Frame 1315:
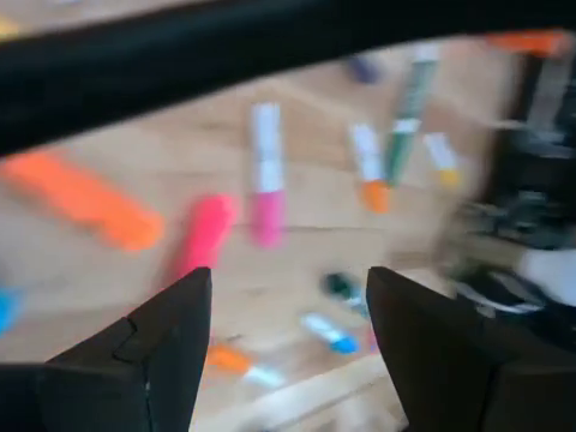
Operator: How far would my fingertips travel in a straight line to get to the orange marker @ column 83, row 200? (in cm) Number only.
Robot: 9.6
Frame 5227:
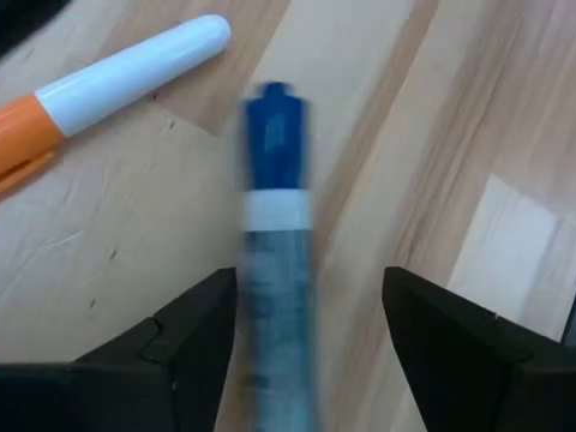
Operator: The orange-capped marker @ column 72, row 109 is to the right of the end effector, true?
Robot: No.
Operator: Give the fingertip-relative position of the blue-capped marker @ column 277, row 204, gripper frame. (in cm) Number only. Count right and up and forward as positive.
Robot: (-1.0, 2.7, -0.8)
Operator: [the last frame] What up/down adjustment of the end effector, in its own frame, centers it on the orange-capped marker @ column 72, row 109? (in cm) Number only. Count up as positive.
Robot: 4.9
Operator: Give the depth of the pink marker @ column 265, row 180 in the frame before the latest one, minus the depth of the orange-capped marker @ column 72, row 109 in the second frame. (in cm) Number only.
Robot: 14.4
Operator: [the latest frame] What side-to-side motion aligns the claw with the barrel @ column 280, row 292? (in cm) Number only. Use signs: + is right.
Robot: -0.9
